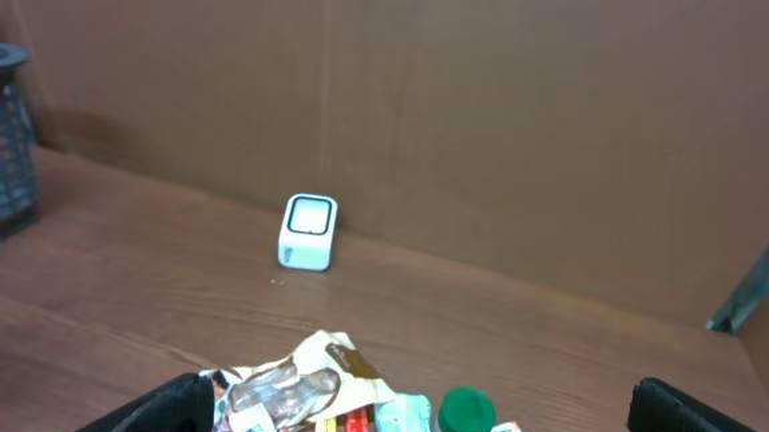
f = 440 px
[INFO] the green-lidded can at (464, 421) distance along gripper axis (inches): 11.5
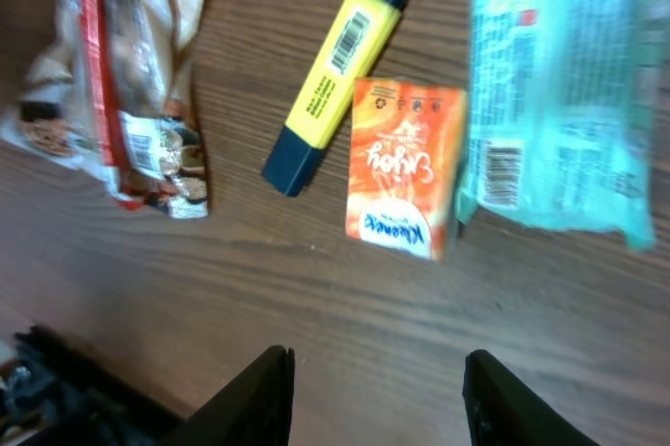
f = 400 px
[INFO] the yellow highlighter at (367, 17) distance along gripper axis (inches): 5.0
